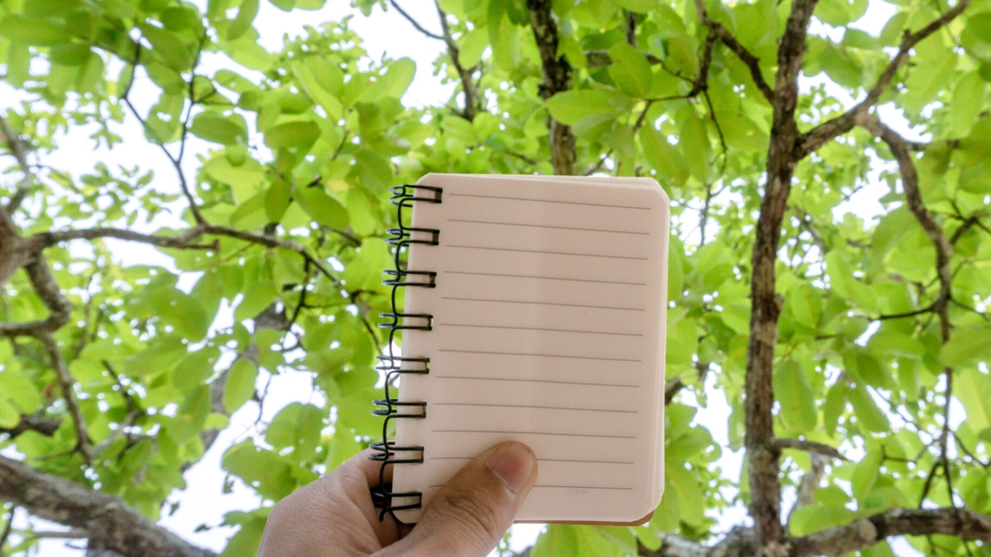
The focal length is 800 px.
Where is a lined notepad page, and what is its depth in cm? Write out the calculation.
Position in the image: (541, 340)
Endpoints: (533, 177), (553, 520)
Size in the image = sqrt((553 - 533)^2 + (520 - 177)^2) = 344 px
Real size: about 10.3 cm
Distance from the camera = focal length * real size / size in the image = 800 * 10.3 / 344 = 24.0 cm
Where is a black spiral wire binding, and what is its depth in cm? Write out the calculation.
Position in the image: (393, 358)
Endpoints: (391, 513), (413, 184)
Size in the image = sqrt((413 - 391)^2 + (513 - 184)^2) = 330 px
Real size: about 9.7 cm
Distance from the camera = focal length * real size / size in the image = 800 * 9.7 / 330 = 23.5 cm
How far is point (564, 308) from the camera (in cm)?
24.3
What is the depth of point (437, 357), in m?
0.24
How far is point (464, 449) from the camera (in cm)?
23.3
